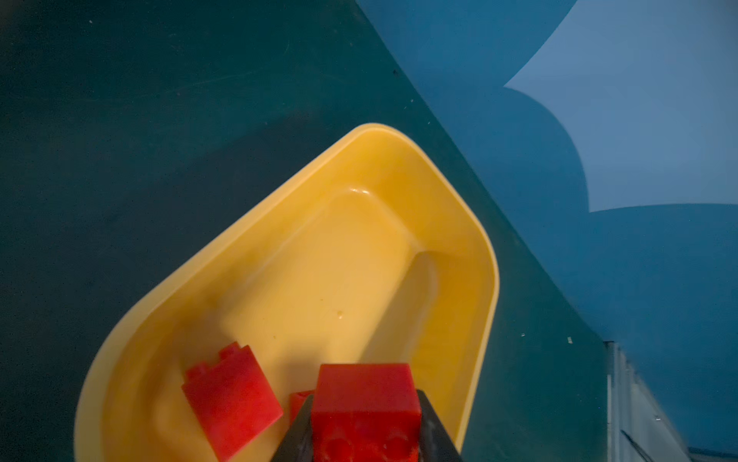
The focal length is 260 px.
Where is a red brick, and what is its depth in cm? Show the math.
Position in the image: (365, 393)
Edges: (310, 412), (421, 412)
Apparent span = 421 - 310 = 111 px
Physical span ≈ 3.3 cm
Distance = focal length × physical span / apparent span = 260 × 3.3 / 111 = 7.7 cm
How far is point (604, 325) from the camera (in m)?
0.44
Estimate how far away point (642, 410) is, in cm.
42.8
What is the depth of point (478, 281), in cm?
22.8
